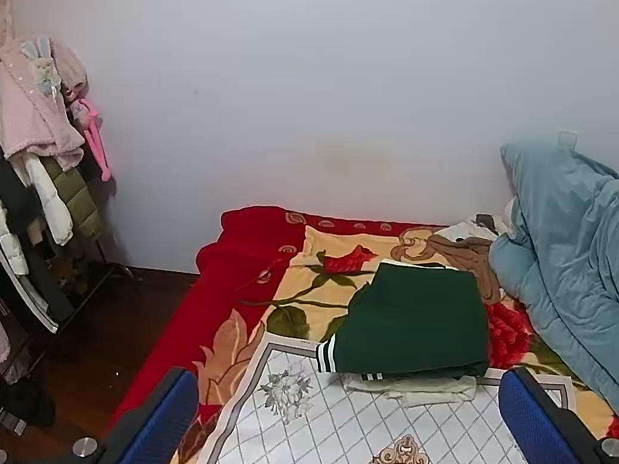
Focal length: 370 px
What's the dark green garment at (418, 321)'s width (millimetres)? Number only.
472
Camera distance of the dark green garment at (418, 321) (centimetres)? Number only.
114.6
